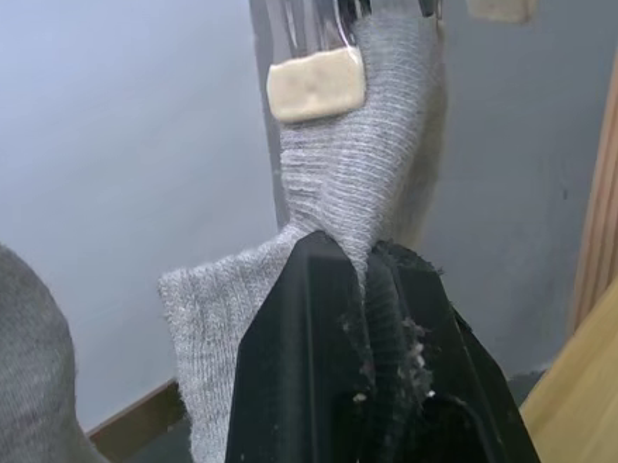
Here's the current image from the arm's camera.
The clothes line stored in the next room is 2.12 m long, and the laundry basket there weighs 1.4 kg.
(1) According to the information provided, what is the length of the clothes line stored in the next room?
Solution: 2.12 m
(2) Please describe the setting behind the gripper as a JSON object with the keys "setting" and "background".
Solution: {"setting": "indoors", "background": "plain pale wall"}
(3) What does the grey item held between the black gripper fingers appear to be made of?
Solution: Knitted fabric
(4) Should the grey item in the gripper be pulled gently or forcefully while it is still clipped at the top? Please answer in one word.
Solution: Gently
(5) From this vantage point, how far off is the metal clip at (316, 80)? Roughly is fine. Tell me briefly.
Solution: 4 inches, roughly.
